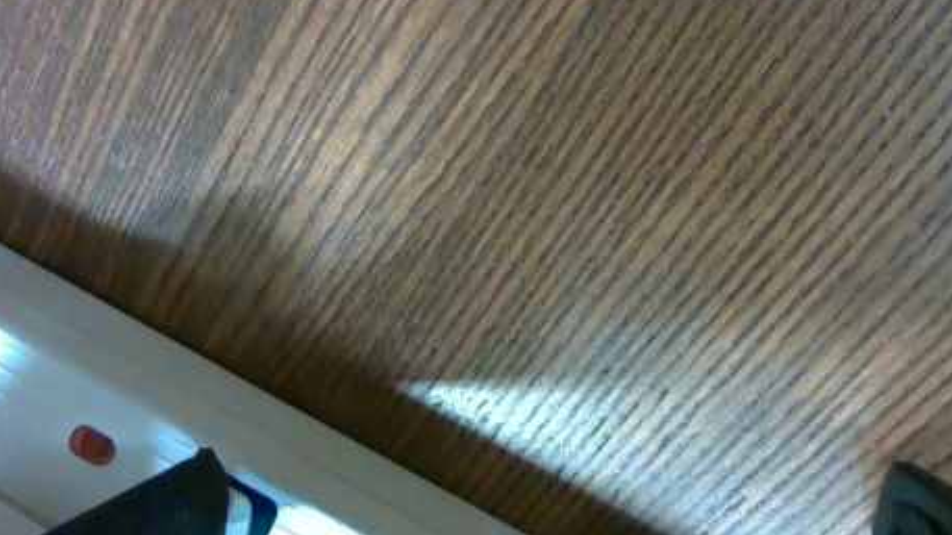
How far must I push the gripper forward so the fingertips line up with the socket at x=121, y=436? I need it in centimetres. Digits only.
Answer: 1.3
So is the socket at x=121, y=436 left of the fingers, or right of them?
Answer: left
